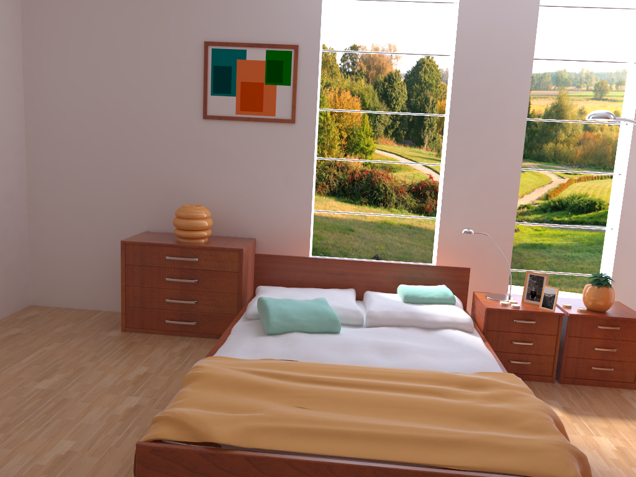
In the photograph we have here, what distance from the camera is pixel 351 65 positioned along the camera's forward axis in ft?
18.7

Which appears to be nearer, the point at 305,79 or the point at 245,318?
the point at 245,318

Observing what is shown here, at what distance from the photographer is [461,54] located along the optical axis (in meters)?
3.63

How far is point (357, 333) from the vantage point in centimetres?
295

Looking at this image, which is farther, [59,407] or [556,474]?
[59,407]

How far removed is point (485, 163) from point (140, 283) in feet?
8.00

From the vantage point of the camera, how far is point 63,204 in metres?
4.01

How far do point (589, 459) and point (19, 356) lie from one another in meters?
3.03

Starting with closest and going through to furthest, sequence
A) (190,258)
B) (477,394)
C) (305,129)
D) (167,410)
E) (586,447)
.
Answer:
(167,410), (477,394), (586,447), (190,258), (305,129)

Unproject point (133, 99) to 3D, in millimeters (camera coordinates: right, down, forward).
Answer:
(-1292, -975, 3850)

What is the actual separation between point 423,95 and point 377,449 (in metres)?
4.53

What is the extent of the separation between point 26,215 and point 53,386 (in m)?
1.69

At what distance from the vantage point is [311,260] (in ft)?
12.0

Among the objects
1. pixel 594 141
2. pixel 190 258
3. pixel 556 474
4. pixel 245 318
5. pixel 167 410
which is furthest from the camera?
pixel 594 141

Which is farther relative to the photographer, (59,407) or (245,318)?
(245,318)

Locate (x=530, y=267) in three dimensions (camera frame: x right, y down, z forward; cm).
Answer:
(220, 30, 571)

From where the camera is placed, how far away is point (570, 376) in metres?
3.20

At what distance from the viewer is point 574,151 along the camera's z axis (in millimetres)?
5421

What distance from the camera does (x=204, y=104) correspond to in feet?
12.5

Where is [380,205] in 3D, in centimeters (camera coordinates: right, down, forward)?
(67, -36, 591)

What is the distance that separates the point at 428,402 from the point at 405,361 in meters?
0.48

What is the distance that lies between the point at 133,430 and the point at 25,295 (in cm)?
215

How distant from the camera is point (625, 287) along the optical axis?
12.4 ft
